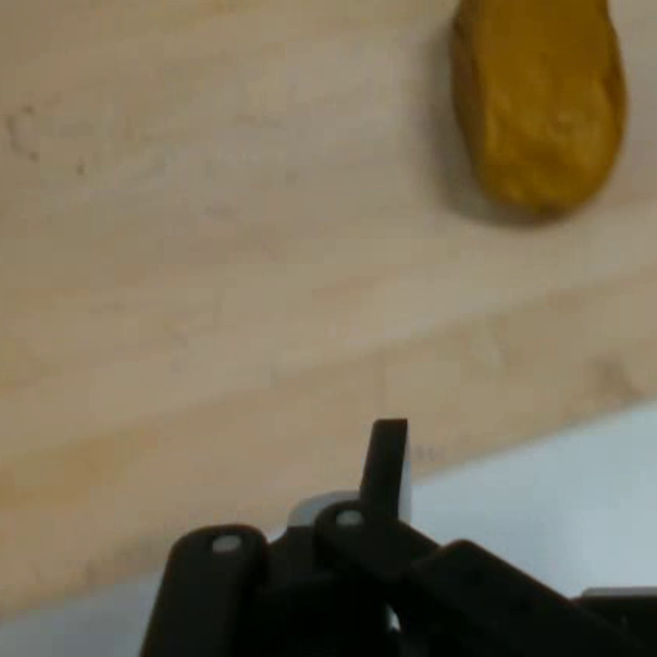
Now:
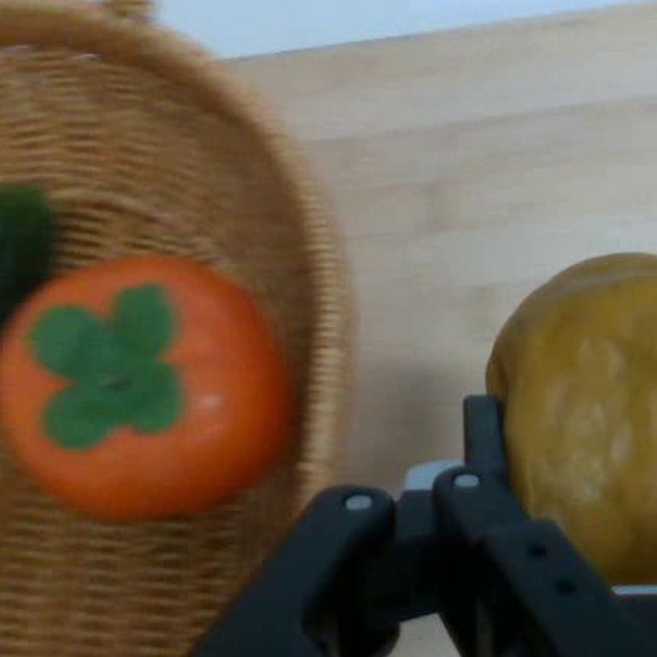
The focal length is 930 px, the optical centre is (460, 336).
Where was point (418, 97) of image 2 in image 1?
out of view
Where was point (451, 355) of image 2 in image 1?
out of view
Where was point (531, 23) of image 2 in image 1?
out of view
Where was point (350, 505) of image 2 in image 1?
on the gripper
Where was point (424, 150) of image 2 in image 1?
out of view
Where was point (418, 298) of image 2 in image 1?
out of view
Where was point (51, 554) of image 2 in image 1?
out of view
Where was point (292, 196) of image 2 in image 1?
out of view
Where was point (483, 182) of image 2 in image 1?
out of view
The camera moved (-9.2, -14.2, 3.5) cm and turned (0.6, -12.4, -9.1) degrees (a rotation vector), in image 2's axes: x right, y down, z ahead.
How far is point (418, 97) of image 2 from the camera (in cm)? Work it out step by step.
Same point in image 1: out of view, so can't triangulate
Estimated depth ~ 38.8 cm
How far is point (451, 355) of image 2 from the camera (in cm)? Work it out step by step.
Same point in image 1: out of view, so can't triangulate
Estimated depth ~ 34.4 cm
